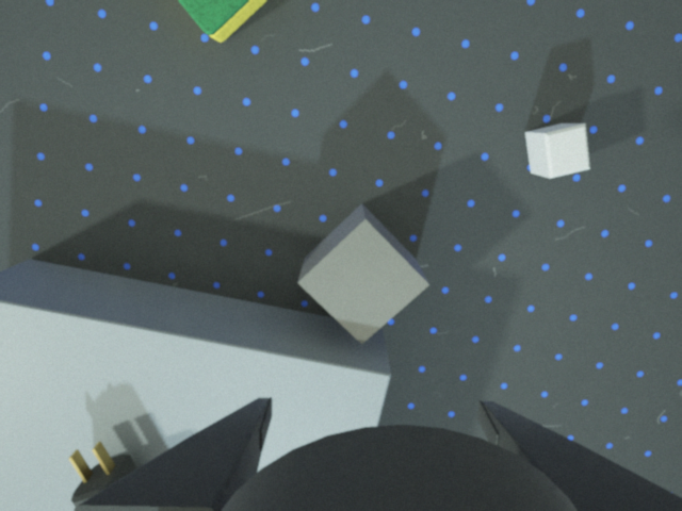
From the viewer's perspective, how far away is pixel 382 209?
0.916 feet

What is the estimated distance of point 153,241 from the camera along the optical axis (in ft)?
0.94

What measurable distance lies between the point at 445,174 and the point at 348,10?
100 mm

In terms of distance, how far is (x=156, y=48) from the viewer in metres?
0.26

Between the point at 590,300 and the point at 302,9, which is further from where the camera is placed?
the point at 590,300

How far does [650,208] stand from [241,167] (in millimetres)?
232

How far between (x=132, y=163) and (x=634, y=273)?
0.969 feet

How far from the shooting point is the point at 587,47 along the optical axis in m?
0.26

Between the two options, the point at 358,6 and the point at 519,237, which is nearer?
the point at 358,6

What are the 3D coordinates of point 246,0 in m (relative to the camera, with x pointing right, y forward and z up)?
(-0.044, 0.228, 0.119)

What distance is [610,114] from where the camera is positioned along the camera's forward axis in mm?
265

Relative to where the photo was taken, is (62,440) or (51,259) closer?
(62,440)

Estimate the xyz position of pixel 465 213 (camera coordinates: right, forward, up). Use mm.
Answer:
(71, 280, 24)

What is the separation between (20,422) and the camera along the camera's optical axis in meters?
0.25

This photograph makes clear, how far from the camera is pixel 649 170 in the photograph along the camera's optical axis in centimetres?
27.3

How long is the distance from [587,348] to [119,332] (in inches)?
10.51

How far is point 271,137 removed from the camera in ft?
0.88
